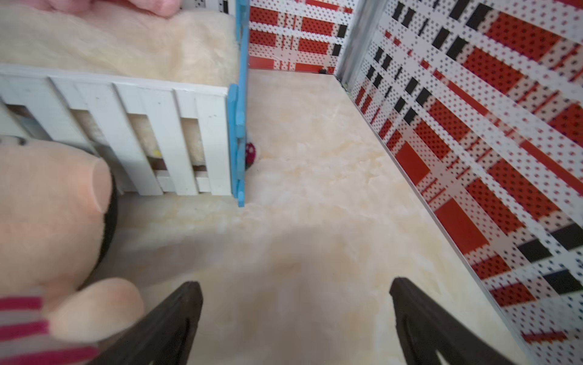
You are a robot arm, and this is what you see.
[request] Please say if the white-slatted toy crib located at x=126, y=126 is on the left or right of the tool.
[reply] left
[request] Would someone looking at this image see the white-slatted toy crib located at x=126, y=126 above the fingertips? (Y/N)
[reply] Y
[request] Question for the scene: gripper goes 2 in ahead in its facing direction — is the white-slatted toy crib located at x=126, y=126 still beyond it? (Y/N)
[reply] Y
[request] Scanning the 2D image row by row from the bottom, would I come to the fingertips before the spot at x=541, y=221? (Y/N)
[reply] Y
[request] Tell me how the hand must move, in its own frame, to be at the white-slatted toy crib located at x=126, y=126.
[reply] 4.5 in to the left, 2.2 in up, 3.1 in forward
